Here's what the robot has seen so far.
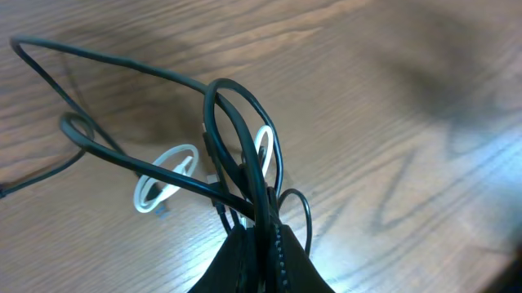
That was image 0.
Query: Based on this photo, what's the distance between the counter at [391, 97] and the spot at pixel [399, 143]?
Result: 2.3 in
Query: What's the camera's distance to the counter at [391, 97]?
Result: 12.6 in
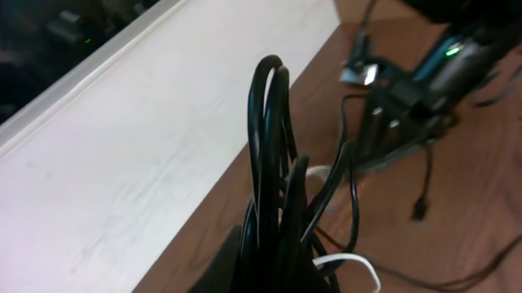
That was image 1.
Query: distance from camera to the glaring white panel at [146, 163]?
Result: 21.4 in
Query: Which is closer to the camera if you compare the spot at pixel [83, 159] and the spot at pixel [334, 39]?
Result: The spot at pixel [83, 159]
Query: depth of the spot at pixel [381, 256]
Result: 15.9 in
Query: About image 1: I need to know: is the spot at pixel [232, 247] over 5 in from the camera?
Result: No
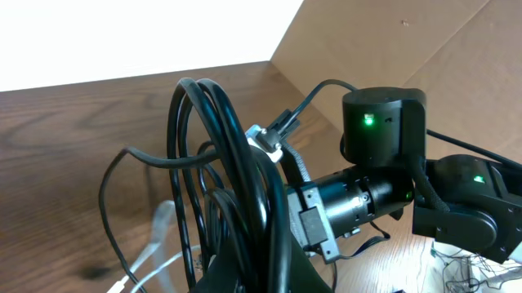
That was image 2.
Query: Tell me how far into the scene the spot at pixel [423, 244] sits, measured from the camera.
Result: 29.2 in
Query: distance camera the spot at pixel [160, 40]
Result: 23.1 in
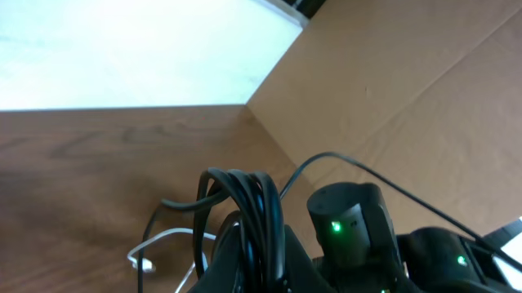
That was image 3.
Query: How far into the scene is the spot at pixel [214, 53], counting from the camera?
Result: 27.4 in
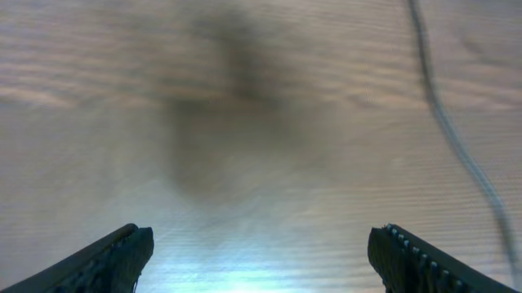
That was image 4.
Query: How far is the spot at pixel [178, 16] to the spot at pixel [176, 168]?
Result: 5.6 in
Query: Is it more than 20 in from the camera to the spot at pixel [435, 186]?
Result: No
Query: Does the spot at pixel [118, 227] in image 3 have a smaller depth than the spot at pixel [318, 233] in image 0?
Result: No
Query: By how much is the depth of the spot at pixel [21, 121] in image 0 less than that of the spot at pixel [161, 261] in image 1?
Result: 14.2 in
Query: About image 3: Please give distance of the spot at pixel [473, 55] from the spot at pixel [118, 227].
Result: 35.0 in
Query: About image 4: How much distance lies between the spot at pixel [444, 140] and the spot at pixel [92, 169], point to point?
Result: 13.1 in
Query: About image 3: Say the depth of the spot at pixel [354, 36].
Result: 31.7 in
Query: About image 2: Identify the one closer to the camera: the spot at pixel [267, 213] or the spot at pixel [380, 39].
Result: The spot at pixel [267, 213]
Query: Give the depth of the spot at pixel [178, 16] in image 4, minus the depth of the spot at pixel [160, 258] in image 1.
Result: -13.9 in
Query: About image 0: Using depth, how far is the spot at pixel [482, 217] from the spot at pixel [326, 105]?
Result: 9.9 in
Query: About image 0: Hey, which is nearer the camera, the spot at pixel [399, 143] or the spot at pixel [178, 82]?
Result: The spot at pixel [178, 82]
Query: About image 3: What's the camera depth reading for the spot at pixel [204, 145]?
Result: 28.7 in
